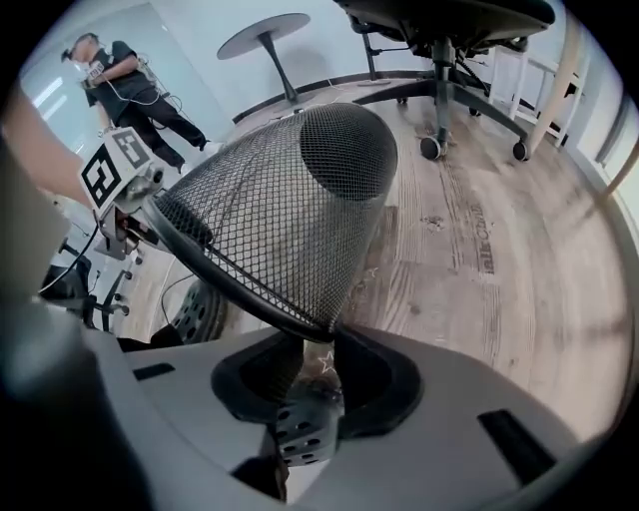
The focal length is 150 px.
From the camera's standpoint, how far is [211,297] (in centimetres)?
26.4

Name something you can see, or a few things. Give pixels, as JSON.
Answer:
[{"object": "person", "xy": [120, 80]}, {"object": "wastebasket", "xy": [291, 209]}]

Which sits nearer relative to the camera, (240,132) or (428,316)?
(428,316)

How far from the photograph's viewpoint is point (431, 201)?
0.885 feet

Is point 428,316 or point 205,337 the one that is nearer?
point 428,316

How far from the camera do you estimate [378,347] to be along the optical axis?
0.066 m

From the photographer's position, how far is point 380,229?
27.6 centimetres

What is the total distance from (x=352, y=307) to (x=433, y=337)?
0.133 meters

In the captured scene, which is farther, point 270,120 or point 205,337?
point 270,120

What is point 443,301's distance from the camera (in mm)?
191

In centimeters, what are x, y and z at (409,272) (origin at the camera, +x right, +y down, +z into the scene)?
(14.4, 3.6, 22.7)

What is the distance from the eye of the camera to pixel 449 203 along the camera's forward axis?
0.837 ft

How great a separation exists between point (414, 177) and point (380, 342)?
38.1 centimetres

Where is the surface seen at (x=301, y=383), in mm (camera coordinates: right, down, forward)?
(-33, 207, 191)

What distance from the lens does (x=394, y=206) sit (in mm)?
290

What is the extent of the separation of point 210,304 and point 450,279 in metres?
0.443

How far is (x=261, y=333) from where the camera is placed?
0.079m

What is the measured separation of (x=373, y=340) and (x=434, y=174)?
16.20 inches
